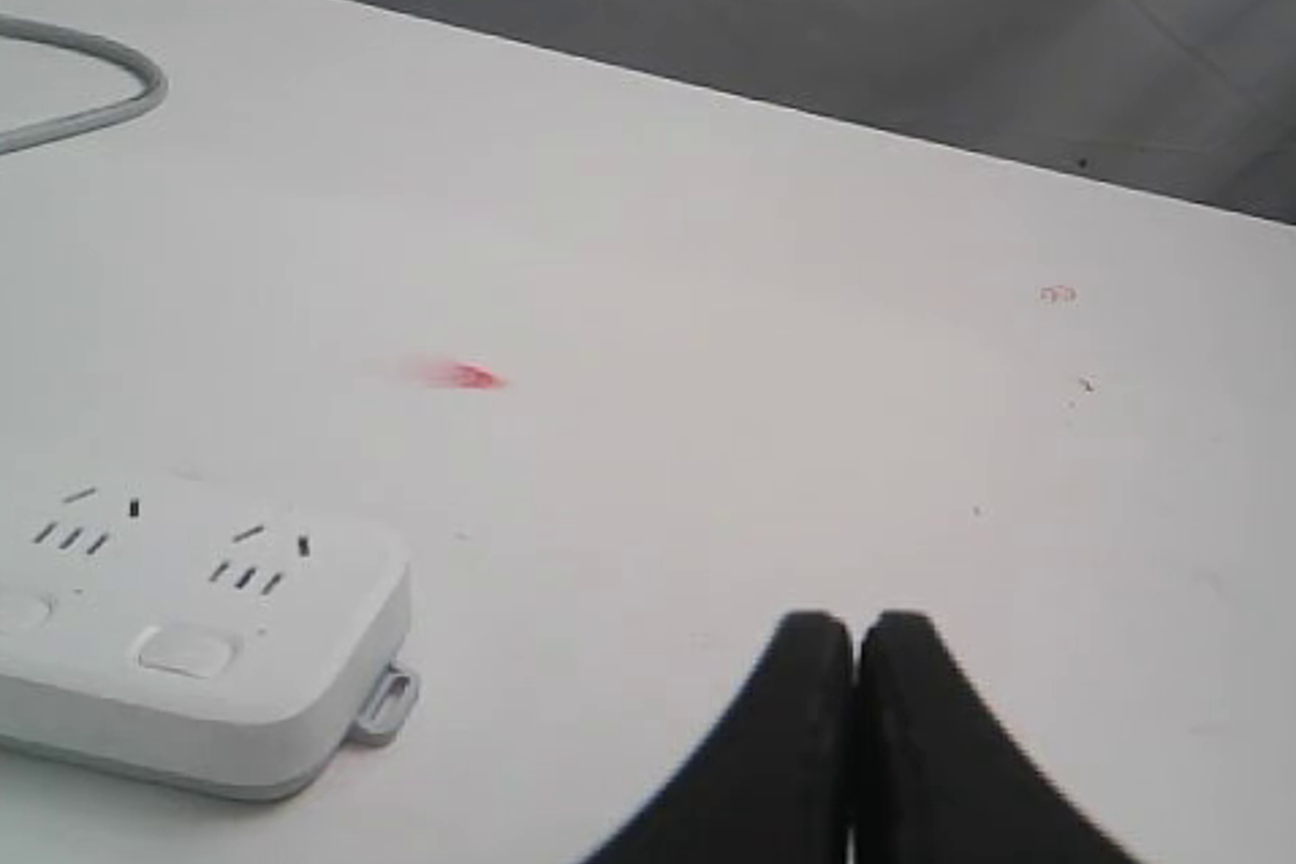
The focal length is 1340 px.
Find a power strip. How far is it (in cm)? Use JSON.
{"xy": [172, 628], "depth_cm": 29.2}
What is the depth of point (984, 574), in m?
0.406
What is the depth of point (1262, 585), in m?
0.428
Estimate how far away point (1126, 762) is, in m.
0.354
